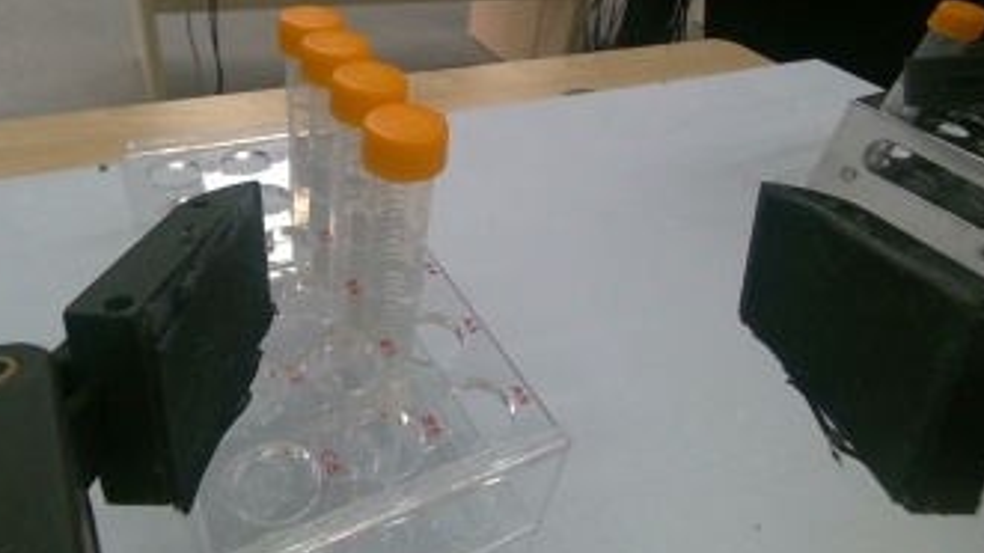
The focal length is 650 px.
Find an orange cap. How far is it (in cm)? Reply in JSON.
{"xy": [405, 129], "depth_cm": 15.1}
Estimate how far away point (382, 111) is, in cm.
15.7
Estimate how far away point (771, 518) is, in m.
0.213
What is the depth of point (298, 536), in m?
0.123
